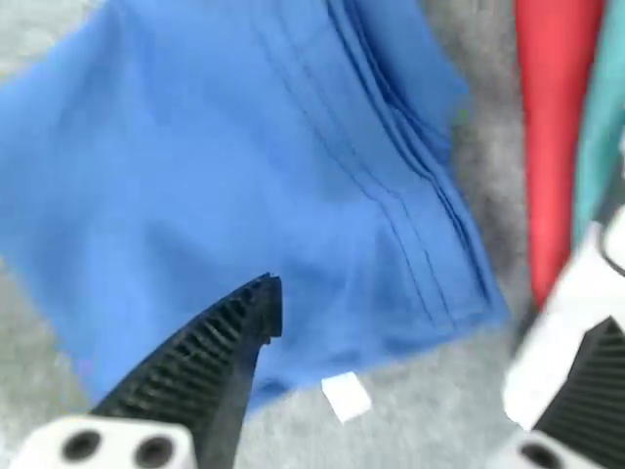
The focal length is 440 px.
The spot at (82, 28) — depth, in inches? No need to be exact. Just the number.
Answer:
6
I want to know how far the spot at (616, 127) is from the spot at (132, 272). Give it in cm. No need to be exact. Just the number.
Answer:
18
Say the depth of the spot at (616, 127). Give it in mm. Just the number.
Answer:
132
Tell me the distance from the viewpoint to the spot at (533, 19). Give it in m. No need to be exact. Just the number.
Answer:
0.13
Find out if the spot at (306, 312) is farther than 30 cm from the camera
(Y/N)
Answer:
N
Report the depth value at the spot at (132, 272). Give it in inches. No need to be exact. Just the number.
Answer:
7
